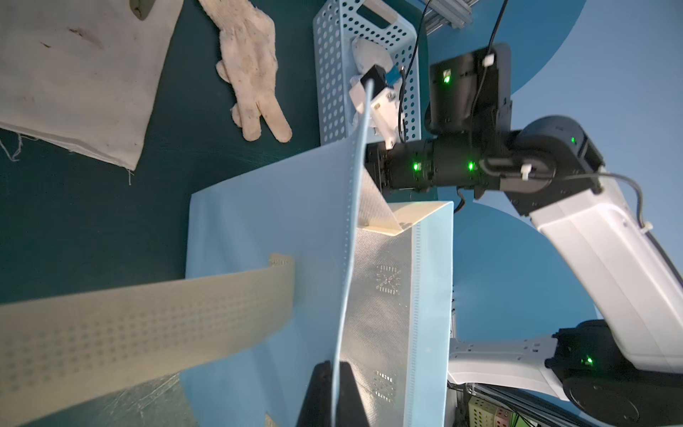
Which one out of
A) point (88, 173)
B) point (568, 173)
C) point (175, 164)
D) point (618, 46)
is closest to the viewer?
point (568, 173)

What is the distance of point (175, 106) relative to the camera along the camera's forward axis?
0.974 ft

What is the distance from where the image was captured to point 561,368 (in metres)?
0.305

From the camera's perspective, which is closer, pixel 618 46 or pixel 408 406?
pixel 408 406

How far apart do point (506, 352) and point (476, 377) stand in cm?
7.0

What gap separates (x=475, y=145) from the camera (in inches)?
9.54

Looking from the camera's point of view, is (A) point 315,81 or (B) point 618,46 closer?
(A) point 315,81

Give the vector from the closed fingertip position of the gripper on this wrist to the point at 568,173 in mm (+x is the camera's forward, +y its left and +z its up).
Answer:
(109, -198, 97)

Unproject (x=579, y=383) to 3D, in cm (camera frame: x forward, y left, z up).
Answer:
(27.9, -28.4, -16.5)

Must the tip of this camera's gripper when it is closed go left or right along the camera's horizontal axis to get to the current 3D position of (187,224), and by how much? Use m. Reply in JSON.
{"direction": "left", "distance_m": 0.193}

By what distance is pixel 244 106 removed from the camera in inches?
13.26

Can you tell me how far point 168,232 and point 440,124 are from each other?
1.108 feet

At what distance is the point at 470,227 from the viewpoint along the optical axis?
0.695 m

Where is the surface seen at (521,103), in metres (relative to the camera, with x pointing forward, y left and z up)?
(0.568, -0.437, 0.286)

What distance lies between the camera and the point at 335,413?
69mm

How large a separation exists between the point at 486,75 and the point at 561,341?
13.47 inches

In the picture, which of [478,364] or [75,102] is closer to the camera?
[75,102]

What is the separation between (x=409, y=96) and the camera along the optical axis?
1.678 ft

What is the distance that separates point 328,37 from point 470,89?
280 millimetres

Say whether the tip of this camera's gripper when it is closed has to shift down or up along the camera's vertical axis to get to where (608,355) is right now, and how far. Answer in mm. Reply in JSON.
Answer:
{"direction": "down", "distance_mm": 82}

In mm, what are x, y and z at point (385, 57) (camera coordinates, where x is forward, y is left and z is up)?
(480, -97, 328)

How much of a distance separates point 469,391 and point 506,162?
779 millimetres

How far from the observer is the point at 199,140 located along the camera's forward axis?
314mm

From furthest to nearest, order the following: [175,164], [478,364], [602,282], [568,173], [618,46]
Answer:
[618,46]
[478,364]
[175,164]
[602,282]
[568,173]

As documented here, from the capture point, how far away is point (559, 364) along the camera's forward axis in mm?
308

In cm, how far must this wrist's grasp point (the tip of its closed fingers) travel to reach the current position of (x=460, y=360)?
43.7
